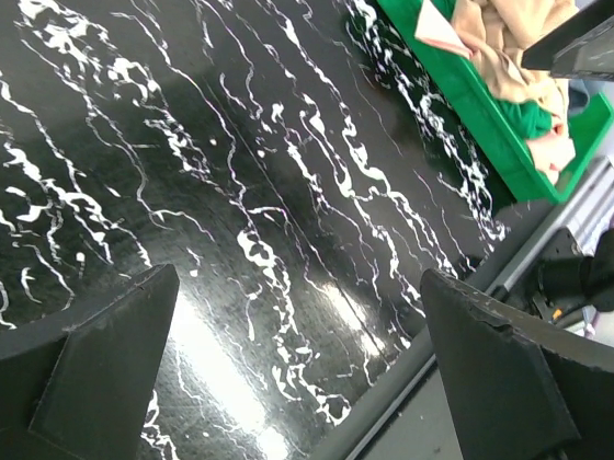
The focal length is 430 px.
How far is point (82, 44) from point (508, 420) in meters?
0.417

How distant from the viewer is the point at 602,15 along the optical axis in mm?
299

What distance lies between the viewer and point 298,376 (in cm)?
39.9

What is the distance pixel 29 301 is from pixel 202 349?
13.6 cm

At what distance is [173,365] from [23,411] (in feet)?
0.980

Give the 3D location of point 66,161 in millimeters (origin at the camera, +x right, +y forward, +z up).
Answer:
(-195, 342, 56)

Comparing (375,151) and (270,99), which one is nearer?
(270,99)

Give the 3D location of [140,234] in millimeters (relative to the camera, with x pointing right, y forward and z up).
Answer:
(-140, 358, -4)

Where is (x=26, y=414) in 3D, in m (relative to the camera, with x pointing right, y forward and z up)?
(-0.047, 0.071, -0.031)

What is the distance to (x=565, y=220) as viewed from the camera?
25.40 inches

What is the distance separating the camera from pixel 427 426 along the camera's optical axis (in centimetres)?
45.3

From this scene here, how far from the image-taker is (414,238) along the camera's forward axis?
0.499 m

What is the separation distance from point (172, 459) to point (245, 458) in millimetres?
61

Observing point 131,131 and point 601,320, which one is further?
point 601,320

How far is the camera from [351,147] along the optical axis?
0.481 meters

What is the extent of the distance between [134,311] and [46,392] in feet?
0.123

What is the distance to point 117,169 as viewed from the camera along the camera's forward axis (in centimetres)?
35.9

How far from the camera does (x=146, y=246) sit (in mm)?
358

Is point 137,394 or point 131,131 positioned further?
point 131,131

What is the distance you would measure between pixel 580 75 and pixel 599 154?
617 millimetres

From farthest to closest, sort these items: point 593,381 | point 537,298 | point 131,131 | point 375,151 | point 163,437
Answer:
point 537,298 → point 375,151 → point 131,131 → point 163,437 → point 593,381

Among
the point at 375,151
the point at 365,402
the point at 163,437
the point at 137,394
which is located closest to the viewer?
the point at 137,394

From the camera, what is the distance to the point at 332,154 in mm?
467
